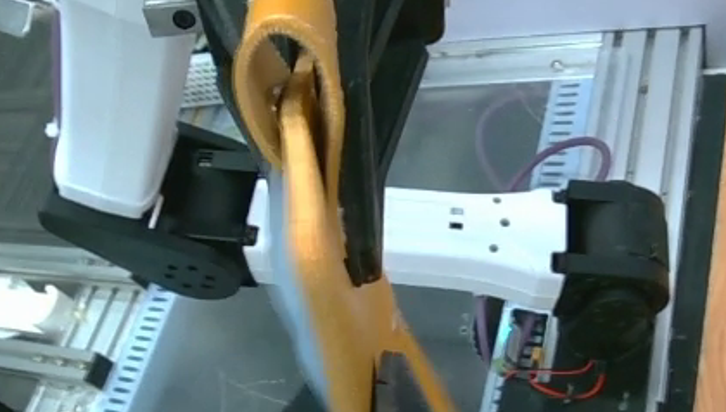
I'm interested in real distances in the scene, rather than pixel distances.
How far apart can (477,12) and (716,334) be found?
0.39m

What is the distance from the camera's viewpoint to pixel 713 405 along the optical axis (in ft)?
1.60

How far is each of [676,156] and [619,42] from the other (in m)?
0.15

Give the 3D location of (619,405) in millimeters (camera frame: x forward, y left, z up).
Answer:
(508, -182, -141)

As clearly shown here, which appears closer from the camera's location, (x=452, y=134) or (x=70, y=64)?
(x=70, y=64)

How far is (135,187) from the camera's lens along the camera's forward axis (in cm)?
41.0

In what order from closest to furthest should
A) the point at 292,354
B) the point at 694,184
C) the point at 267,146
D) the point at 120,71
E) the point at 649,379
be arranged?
the point at 267,146
the point at 120,71
the point at 649,379
the point at 694,184
the point at 292,354

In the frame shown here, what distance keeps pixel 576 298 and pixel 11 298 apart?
2.153 feet

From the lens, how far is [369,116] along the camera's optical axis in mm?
145

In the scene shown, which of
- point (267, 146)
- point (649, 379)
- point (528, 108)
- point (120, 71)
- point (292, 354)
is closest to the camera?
point (267, 146)

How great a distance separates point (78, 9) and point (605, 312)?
1.061ft

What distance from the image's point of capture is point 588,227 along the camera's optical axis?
441 millimetres

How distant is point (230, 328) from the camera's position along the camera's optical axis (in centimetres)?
69.7

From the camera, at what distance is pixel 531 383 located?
54.6 centimetres

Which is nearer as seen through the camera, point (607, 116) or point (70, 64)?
point (70, 64)

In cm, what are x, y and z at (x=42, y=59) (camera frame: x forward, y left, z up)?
(287.4, 118.9, 53.7)

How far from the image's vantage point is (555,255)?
17.04 inches

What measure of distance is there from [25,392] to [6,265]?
0.525 feet

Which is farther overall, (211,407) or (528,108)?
(528,108)

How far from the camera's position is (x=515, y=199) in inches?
17.80

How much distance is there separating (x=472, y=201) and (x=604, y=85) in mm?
297

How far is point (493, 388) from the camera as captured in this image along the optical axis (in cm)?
55.8

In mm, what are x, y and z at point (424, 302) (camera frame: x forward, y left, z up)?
(629, -53, -82)
